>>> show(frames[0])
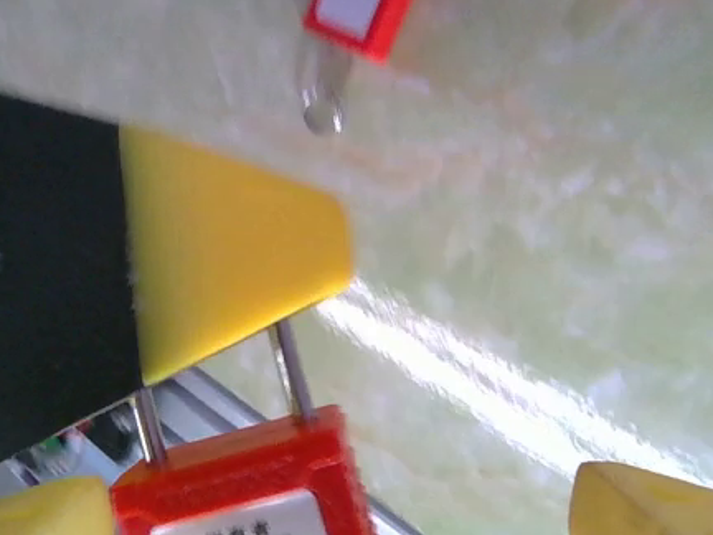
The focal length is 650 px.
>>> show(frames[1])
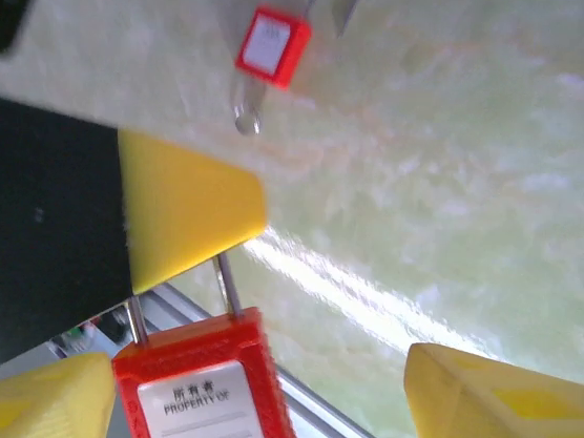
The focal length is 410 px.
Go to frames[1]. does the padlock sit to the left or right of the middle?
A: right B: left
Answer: B: left
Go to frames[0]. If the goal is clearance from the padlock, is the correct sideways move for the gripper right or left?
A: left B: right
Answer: B: right
